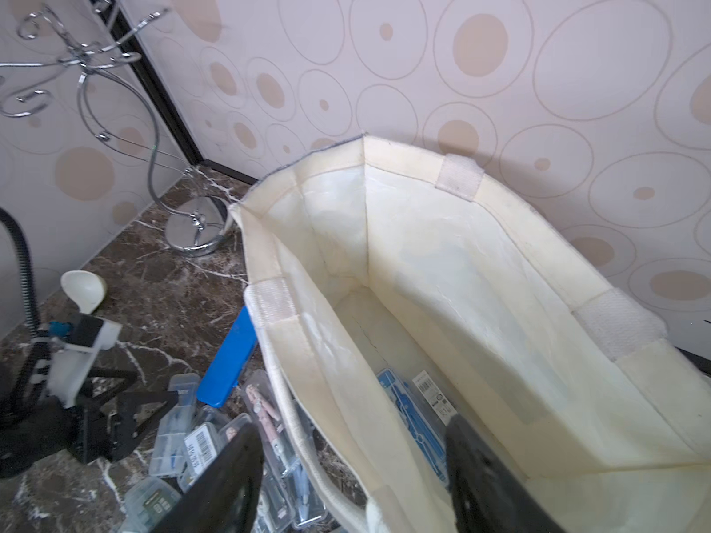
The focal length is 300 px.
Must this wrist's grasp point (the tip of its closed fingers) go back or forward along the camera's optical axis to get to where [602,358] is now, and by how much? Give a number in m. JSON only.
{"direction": "forward", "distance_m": 0.111}

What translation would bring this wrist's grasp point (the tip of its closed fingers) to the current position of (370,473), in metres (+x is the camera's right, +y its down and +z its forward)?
(0.009, 0.064, 0.082)

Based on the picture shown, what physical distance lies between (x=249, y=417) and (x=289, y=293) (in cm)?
25.4

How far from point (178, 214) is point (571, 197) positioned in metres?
0.667

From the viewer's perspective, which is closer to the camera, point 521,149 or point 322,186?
point 322,186

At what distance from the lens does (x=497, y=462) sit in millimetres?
73

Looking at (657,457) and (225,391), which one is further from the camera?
(225,391)

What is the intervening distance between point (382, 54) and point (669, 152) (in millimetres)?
332

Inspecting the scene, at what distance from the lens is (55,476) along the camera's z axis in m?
0.418

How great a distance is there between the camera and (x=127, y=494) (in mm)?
391

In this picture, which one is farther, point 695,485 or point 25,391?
point 25,391

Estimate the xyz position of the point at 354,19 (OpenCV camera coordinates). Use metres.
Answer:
(-0.001, -0.287, 0.368)

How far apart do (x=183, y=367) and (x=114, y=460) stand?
0.170 m

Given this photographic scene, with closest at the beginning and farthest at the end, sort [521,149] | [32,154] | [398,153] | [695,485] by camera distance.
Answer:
[695,485]
[398,153]
[521,149]
[32,154]

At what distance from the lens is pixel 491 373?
37.2 cm

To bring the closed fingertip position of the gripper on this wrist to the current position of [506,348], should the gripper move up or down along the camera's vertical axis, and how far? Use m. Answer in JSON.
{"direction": "down", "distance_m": 0.033}

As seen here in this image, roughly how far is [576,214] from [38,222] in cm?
92.7

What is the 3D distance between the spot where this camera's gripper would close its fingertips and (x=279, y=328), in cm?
14.7

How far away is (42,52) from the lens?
49.7 centimetres

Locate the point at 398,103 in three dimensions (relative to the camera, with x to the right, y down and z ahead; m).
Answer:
(0.060, -0.215, 0.421)

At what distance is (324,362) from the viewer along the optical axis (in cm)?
22.9

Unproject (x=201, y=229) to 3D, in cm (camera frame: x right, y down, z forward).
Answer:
(-32.2, -7.2, 61.8)

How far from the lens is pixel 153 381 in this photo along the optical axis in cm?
48.0

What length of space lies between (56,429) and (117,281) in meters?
0.350

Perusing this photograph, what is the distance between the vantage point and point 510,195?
25.3cm

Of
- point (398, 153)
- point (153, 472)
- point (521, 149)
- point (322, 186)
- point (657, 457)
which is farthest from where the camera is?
point (153, 472)

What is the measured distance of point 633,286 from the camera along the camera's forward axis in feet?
1.454
